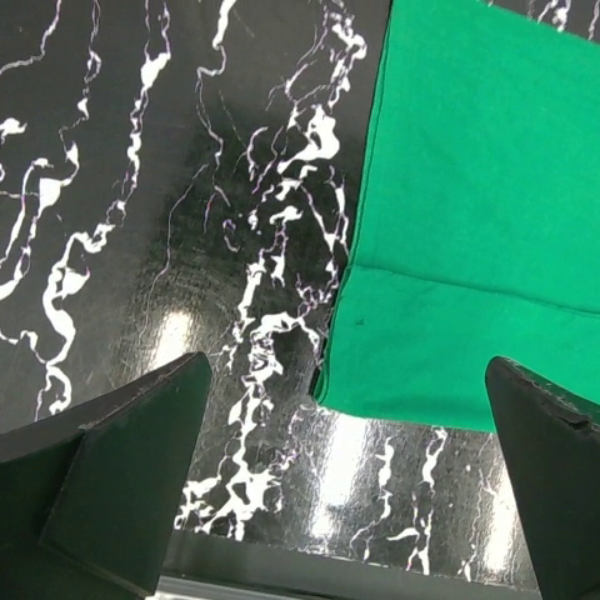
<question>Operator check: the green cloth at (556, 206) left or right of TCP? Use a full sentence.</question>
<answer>Compared with the jaws, the green cloth at (556, 206) is off to the right.</answer>
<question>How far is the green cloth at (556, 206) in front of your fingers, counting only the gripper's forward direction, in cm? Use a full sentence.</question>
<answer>Depth-wise, along the approach, the green cloth at (556, 206) lies in front of the fingers by 23.0 centimetres.</answer>
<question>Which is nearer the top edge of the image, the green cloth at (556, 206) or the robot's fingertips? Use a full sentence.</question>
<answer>The green cloth at (556, 206) is closer to the top edge than the robot's fingertips.</answer>
